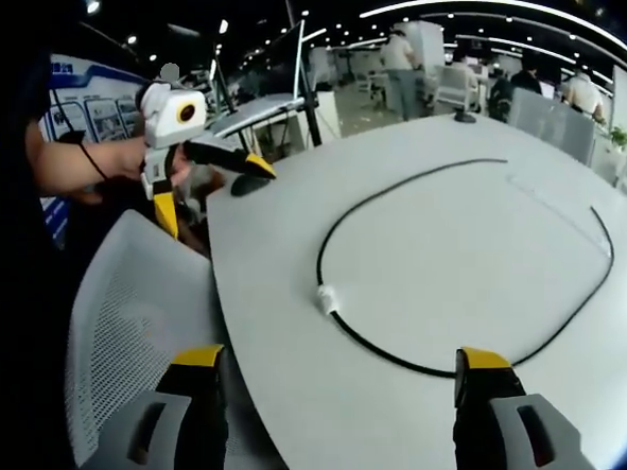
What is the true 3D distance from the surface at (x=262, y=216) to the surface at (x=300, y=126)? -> About 1.74 m.
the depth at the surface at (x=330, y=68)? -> About 4.13 m.
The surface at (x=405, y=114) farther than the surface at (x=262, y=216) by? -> About 2.49 m.
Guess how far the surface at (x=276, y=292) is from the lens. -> About 0.27 m.
